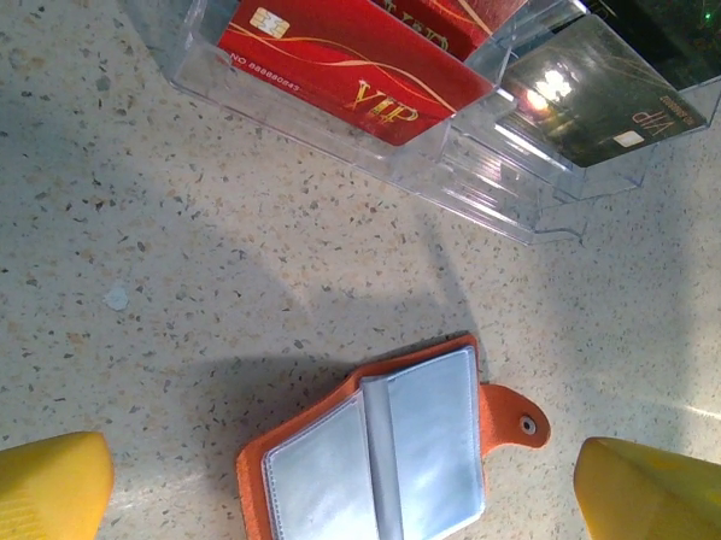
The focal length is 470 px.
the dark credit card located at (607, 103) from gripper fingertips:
0.181 metres
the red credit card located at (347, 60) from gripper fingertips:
0.130 metres
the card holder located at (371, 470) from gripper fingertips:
0.128 metres
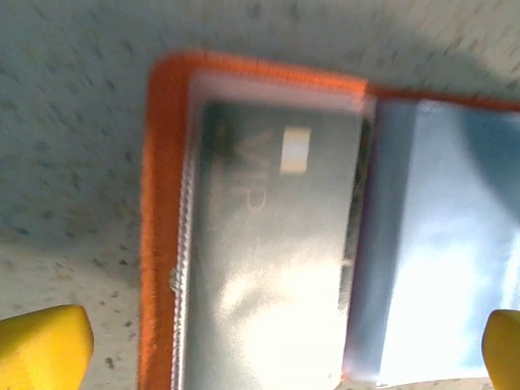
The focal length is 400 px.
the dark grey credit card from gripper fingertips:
0.020 metres
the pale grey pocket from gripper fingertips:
0.072 metres
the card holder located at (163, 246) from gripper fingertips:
0.034 metres
